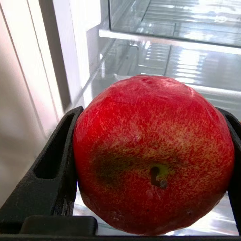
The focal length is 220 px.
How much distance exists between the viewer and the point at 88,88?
0.45m

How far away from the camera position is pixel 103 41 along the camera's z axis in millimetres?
389

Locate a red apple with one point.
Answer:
[153,154]

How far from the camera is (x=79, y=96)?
1.492ft

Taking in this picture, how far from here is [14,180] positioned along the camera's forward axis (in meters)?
0.82
